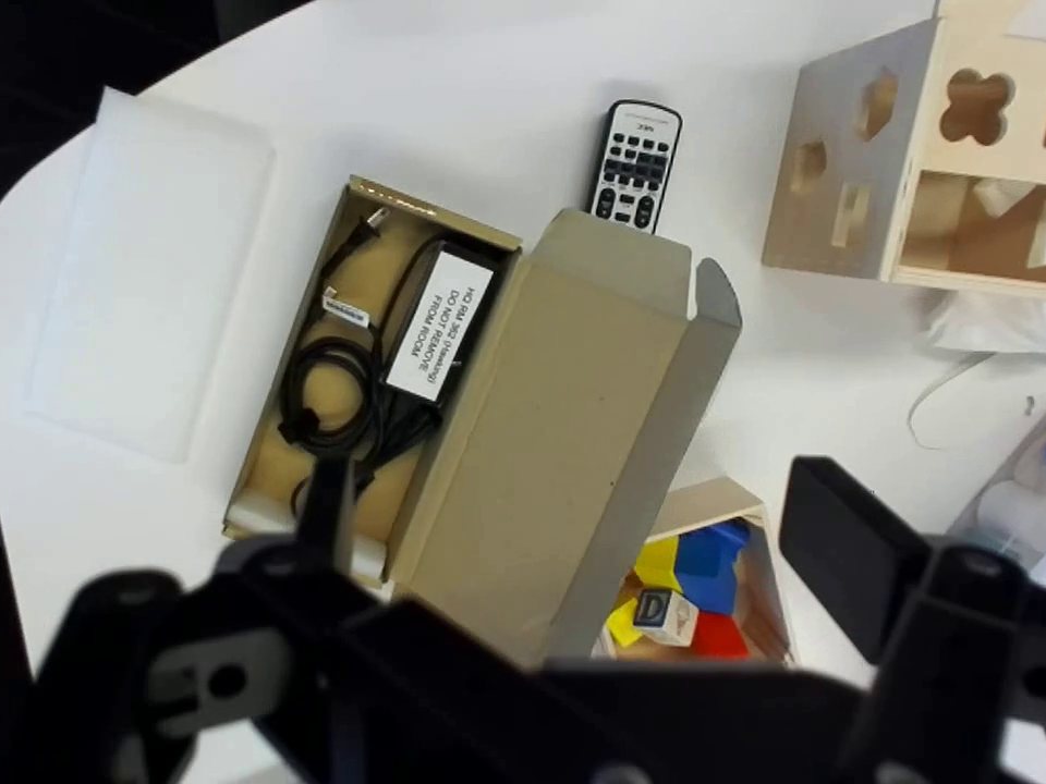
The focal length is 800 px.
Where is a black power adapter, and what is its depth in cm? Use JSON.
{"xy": [441, 326], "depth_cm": 54.6}
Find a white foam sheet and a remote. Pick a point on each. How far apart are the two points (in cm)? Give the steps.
White foam sheet: at (148, 272), depth ≈ 56.2 cm
Remote: at (637, 164), depth ≈ 54.3 cm
Difference across the image ≈ 34.6 cm
Depth difference = 56.2 − 54.3 = 1.9 cm
Total distance = √(difference across the image² + depth difference²) = √(34.6² + 1.9²) = 34.7 cm
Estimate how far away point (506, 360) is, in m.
0.53
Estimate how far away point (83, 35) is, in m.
1.23
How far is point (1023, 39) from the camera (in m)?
0.43
